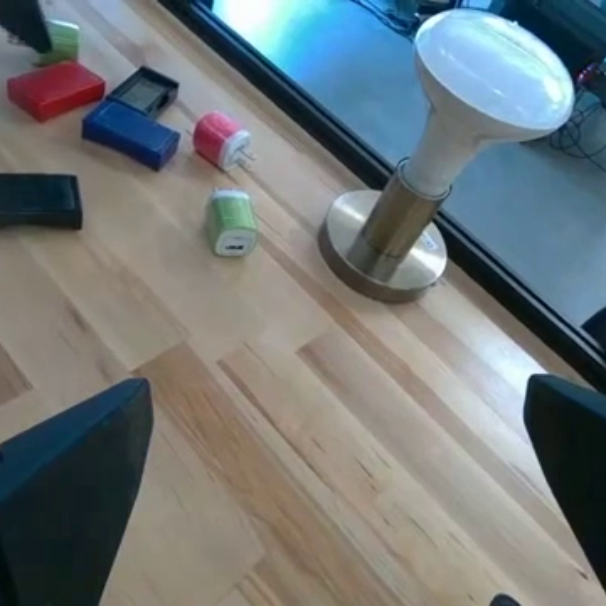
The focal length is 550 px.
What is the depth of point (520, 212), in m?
2.307
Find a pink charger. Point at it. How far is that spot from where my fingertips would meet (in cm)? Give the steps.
Where the fingertips would meet: pixel (352, 394), depth ≈ 10.9 cm
Pink charger: pixel (223, 137), depth ≈ 40.9 cm
Forward = object depth - fingertip depth = 40.9 - 10.9 = 30.0 cm
Right of the fingertips ≈ -6.8 cm
Down from the fingertips ≈ -14.2 cm
Straight-line distance = √(forward² + right² + down²) = √(30.0² + (-6.8)² + (-14.2)²) = 33.9 cm
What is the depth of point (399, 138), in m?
2.325
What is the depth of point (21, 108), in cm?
39.4
